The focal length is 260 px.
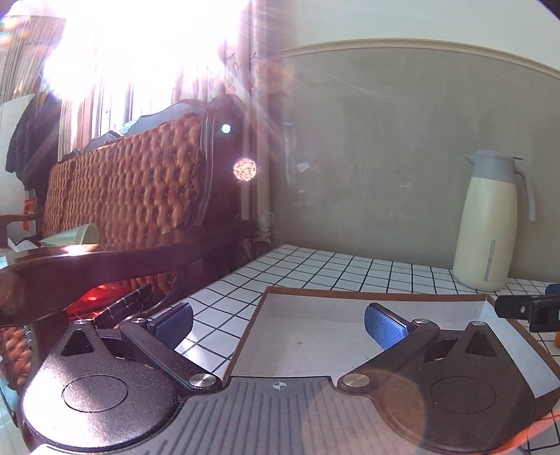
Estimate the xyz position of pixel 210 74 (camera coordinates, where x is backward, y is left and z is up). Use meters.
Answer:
(-0.636, 0.205, 0.492)

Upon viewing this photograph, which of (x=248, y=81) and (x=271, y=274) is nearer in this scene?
(x=271, y=274)

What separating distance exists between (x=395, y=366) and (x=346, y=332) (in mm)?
262

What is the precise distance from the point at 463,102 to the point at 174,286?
81.7cm

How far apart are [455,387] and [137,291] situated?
0.65 meters

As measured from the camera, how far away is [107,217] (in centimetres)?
74.7

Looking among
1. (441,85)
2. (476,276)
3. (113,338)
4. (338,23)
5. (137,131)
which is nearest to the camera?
(113,338)

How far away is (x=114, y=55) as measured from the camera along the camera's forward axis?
4.010 feet

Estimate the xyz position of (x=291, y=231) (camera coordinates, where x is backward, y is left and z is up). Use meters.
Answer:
(-0.725, -0.032, 0.028)

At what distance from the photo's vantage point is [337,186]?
638 mm

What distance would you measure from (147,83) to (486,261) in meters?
1.54

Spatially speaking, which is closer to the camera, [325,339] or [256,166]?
[325,339]

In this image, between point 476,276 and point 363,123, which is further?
point 363,123

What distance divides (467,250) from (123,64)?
6.442ft

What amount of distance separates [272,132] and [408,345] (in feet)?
2.30

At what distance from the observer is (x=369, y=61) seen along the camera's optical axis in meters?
0.52

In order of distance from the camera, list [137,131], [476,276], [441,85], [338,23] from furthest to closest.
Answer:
[137,131] → [338,23] → [441,85] → [476,276]

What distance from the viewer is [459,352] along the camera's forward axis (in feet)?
0.21

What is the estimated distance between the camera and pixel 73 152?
1.13 metres

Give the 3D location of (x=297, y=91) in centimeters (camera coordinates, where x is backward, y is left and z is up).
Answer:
(-62.2, -4.8, 40.5)

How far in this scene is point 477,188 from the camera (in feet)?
1.27

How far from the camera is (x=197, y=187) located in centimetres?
58.5

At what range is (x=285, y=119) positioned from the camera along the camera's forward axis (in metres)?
0.66
